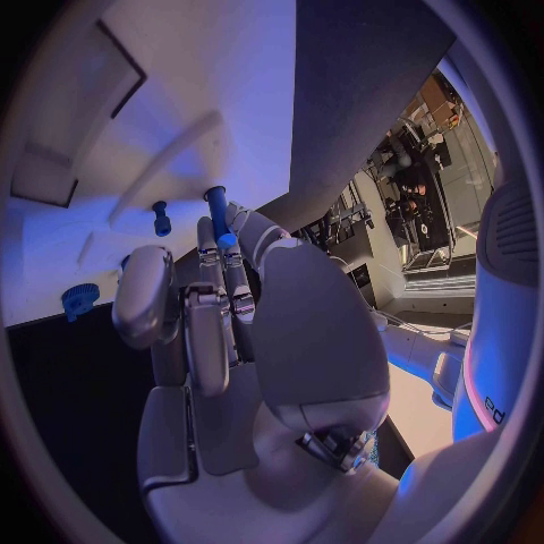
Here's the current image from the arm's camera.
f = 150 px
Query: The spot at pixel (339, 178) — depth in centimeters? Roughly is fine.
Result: 27cm
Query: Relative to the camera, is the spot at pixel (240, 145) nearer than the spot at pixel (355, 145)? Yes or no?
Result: yes
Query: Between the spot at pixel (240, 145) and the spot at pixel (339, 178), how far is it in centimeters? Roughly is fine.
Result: 25cm
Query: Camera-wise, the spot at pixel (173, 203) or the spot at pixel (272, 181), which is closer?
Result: the spot at pixel (173, 203)
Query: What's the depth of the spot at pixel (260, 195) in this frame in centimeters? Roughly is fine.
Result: 19cm
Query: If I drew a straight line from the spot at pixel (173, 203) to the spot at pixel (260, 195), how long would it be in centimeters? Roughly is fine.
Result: 11cm
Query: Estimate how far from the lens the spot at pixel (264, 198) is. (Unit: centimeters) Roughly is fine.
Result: 21cm
